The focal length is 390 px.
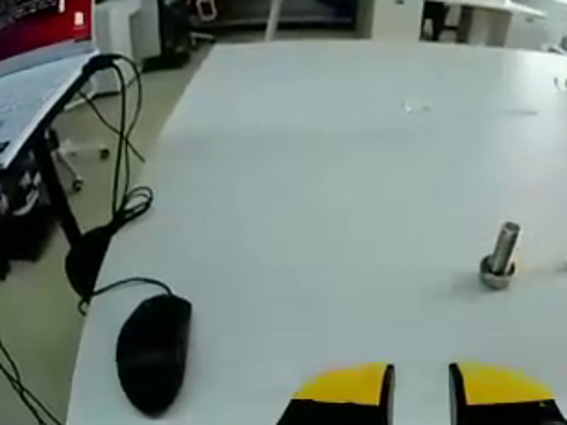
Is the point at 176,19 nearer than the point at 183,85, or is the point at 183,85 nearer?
the point at 183,85

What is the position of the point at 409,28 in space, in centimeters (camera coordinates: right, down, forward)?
(98.0, -155.6, 291.4)

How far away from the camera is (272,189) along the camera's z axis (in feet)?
1.670

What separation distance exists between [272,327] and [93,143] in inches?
113.49

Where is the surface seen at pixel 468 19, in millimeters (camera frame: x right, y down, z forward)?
(1907, -2153, 3571)

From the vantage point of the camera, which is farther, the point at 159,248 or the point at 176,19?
the point at 176,19

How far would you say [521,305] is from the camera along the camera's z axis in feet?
1.028

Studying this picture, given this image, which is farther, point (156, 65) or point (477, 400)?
point (156, 65)

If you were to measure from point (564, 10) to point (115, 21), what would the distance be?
14.894 feet

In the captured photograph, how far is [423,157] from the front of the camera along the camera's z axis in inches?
21.60

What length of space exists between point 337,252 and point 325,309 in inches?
3.01

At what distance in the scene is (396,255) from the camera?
390 mm

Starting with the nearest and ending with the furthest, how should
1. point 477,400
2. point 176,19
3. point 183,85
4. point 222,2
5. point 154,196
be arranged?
1. point 477,400
2. point 154,196
3. point 183,85
4. point 176,19
5. point 222,2

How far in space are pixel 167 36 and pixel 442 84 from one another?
4047mm

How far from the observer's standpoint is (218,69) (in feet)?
3.208

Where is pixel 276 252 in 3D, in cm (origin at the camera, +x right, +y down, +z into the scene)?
(-0.9, 4.1, 41.4)

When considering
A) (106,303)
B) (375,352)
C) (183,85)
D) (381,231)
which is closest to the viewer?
(375,352)

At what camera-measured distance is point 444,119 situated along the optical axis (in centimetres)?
65.5

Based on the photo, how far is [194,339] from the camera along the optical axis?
1.092 ft

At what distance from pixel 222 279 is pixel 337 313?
0.120m

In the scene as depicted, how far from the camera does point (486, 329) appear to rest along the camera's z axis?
30.1 centimetres

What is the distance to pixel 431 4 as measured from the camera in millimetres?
3576

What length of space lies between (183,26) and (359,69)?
3.937 metres
